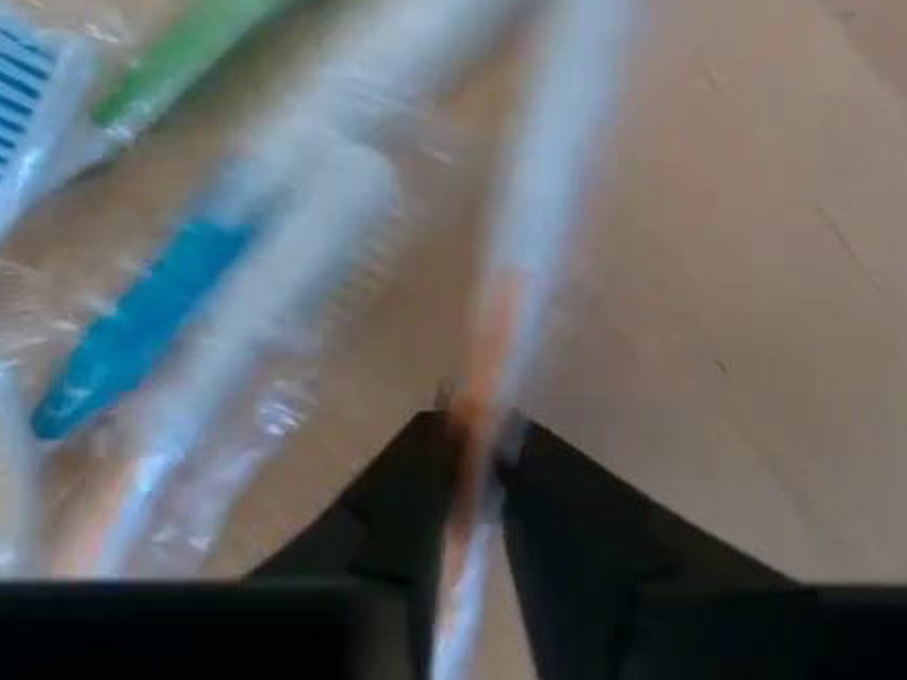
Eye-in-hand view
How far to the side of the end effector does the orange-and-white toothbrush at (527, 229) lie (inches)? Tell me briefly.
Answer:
Probably 0.2 in right.
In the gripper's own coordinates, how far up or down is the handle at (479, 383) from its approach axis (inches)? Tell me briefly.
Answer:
Around 0.6 in up, I think.
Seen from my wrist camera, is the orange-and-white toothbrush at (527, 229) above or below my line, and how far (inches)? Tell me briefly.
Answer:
I'd say 1.4 in up.
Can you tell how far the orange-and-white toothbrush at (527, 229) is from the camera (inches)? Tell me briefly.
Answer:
Close to 3.6 in.
